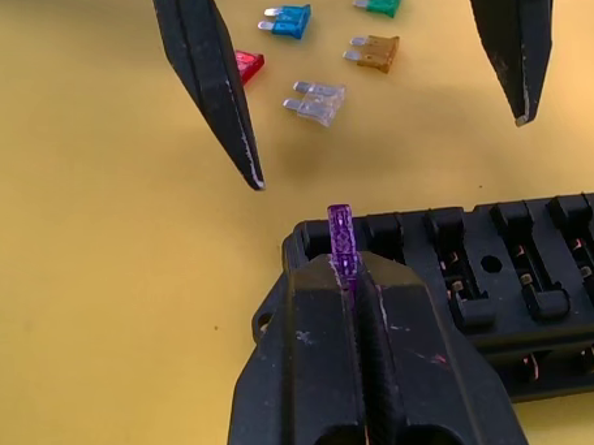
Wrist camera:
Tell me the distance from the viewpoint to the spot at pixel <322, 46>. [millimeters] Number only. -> 198
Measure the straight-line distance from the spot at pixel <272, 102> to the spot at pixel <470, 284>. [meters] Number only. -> 0.098
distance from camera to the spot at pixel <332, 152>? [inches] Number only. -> 6.6
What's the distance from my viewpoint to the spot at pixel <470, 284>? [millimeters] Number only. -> 118
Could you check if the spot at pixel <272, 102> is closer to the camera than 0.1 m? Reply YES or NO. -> NO
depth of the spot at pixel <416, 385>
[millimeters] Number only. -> 60
